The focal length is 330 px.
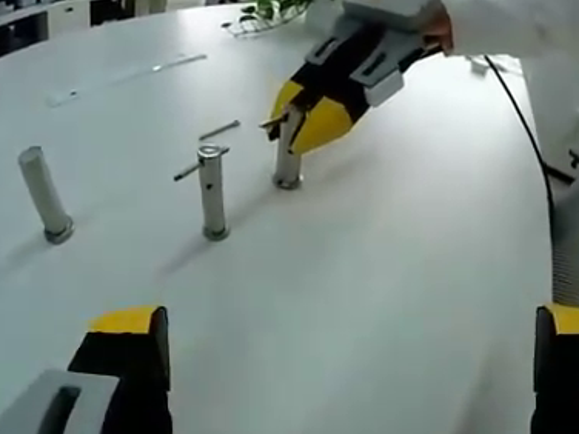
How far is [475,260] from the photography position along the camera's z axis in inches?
8.42

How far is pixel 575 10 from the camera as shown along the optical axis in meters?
0.164

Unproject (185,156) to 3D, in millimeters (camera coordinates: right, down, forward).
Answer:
(-97, -52, 285)

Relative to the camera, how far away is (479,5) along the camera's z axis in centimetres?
20.1

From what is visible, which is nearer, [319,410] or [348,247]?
[319,410]

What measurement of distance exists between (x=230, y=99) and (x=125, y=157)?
168 millimetres

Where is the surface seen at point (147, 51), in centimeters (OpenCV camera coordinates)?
(-29.7, -30.9, 54.2)

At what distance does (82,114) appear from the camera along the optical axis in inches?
13.10

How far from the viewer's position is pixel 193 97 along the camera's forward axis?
1.260 ft

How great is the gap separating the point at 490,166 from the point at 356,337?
0.907 ft

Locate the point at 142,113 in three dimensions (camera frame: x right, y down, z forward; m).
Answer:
(-0.178, -0.114, 0.344)

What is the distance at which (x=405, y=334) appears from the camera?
0.171 metres

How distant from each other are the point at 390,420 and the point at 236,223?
160 millimetres

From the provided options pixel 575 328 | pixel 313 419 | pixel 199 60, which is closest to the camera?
pixel 575 328

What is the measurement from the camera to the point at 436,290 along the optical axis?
195 millimetres

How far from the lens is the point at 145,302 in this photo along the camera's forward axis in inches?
6.85

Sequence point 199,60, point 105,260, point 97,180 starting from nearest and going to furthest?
1. point 105,260
2. point 97,180
3. point 199,60

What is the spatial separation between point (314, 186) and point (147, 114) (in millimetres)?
222

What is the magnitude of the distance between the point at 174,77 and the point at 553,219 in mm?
528

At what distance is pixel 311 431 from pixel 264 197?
172 millimetres

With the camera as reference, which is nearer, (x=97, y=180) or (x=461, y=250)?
(x=461, y=250)

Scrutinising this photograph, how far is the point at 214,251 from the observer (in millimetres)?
209

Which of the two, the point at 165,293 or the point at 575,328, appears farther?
the point at 165,293
